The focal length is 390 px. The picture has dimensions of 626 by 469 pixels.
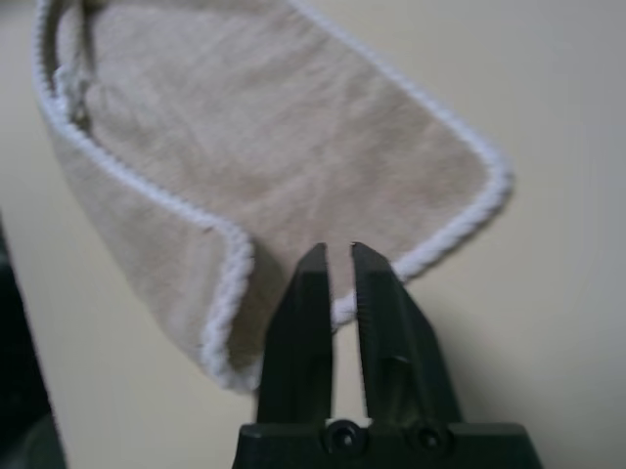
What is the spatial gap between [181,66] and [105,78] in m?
0.061

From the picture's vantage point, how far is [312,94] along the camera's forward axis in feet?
0.719

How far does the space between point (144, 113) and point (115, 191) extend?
0.189ft

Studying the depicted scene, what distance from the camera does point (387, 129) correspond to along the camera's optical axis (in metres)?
0.197

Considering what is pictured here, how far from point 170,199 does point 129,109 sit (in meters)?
0.084

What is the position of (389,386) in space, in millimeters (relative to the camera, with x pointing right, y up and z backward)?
(17, -31, -79)

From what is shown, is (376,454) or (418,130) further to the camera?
(418,130)

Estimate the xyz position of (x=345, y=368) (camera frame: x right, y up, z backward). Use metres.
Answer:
(0.016, -0.055, -0.157)

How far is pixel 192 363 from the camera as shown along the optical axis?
17.0cm

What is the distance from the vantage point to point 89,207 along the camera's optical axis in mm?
217

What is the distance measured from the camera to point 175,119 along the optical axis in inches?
9.07

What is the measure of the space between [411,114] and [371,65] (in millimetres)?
42

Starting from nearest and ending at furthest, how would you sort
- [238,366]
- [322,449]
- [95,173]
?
[322,449] → [238,366] → [95,173]

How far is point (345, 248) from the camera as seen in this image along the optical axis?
6.92 inches

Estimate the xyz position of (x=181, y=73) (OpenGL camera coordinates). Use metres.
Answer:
(-0.082, 0.104, -0.249)

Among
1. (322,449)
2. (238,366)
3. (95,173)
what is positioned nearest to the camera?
(322,449)

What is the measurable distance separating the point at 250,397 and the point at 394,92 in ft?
0.544

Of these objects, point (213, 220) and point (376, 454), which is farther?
point (213, 220)

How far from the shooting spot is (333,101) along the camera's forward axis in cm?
21.3

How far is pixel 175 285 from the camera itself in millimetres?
183

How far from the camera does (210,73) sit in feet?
0.796

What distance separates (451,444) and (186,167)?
0.189 m

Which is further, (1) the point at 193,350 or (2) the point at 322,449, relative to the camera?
(1) the point at 193,350
